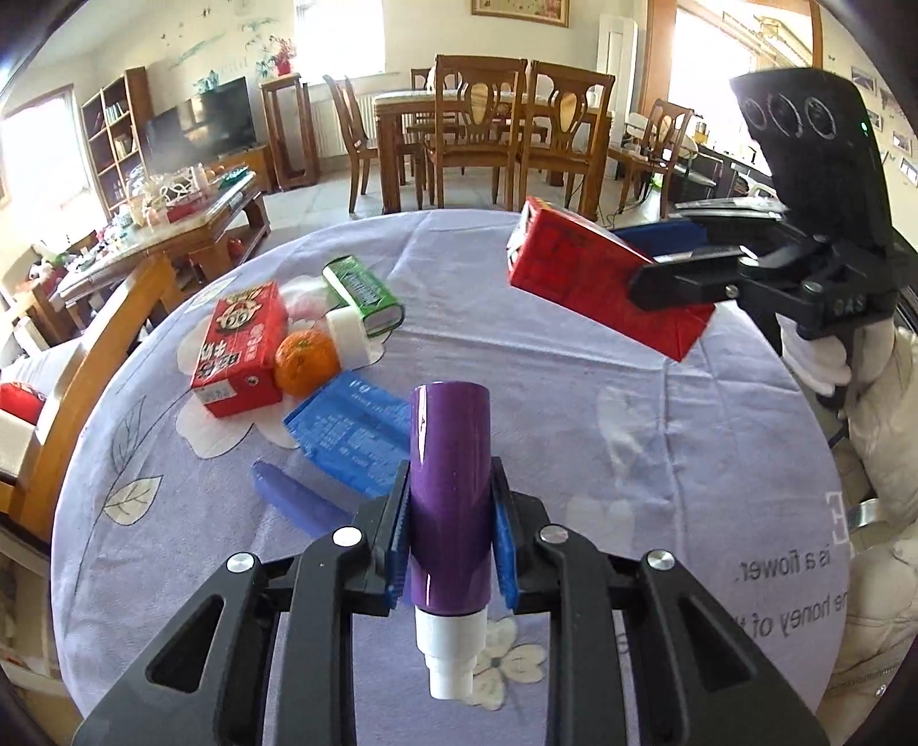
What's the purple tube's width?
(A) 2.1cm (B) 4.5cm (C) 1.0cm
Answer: A
